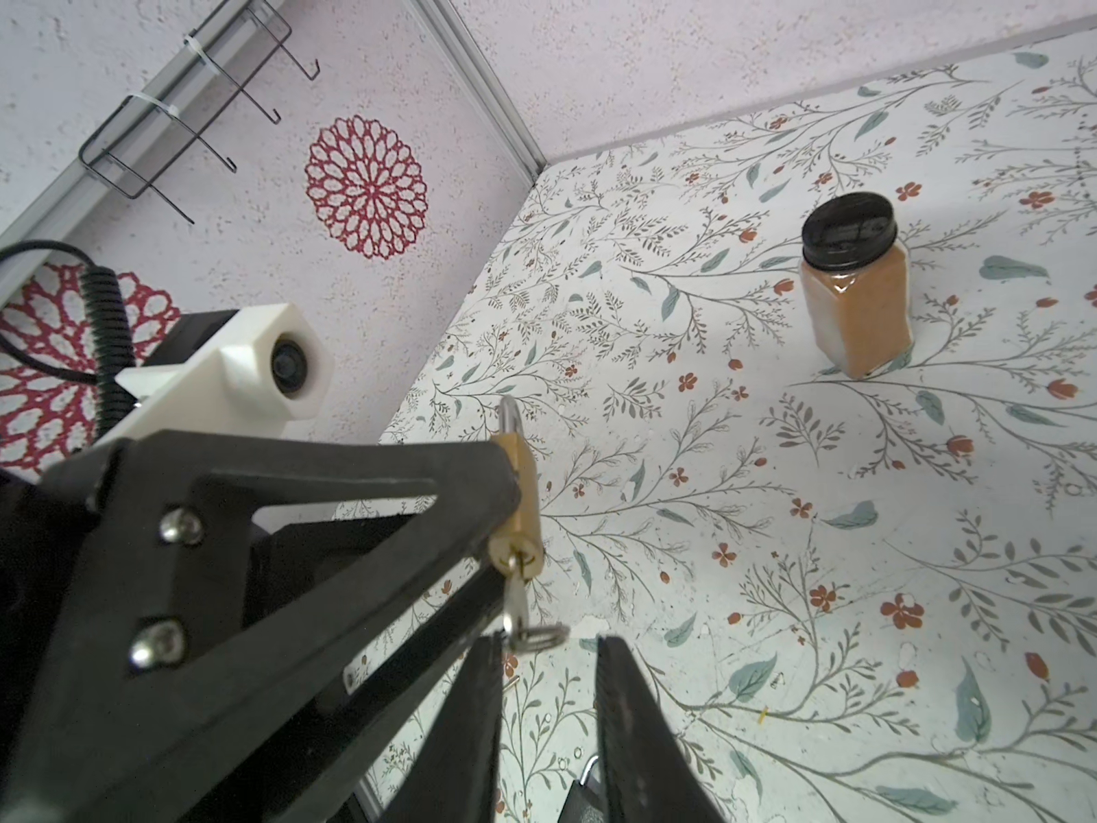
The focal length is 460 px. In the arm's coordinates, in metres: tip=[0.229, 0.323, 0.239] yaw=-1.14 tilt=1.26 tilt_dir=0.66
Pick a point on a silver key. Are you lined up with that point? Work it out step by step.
Silver key: at (515, 602)
Where the gripper would land if it went straight down: (802, 756)
Error right in the picture ≈ -0.008 m
Error up in the picture ≈ 0.014 m
Picture right, in the arm's axes = (cos(yaw), sin(yaw)) = (cos(-1.14), sin(-1.14)) = (0.418, -0.909)
Picture up, in the arm's axes = (-sin(yaw), cos(yaw)) = (0.909, 0.418)
Move = error right × picture right + error up × picture up = -0.008 × (0.418, -0.909) + 0.014 × (0.909, 0.418) = (0.009, 0.013) m
Goal = tip + move = (0.229, 0.323) + (0.009, 0.013) = (0.238, 0.336) m
Distance to move = √(0.009² + 0.013²) = 0.016 m
Lined up (within 0.02 m)? 0.016 < 0.02, so yes
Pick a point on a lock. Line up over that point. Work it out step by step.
Lock: at (522, 499)
Where the gripper would land if it went straight down: (802, 756)
Error right in the picture ≈ 0.004 m
Error up in the picture ≈ 0.028 m
Picture right, in the arm's axes = (cos(yaw), sin(yaw)) = (cos(-1.14), sin(-1.14)) = (0.418, -0.909)
Picture up, in the arm's axes = (-sin(yaw), cos(yaw)) = (0.909, 0.418)
Move = error right × picture right + error up × picture up = 0.004 × (0.418, -0.909) + 0.028 × (0.909, 0.418) = (0.027, 0.008) m
Goal = tip + move = (0.229, 0.323) + (0.027, 0.008) = (0.256, 0.331) m
Distance to move = √(0.027² + 0.008²) = 0.028 m
Already lined up (within 0.02 m)? 0.028 ≥ 0.02, so no
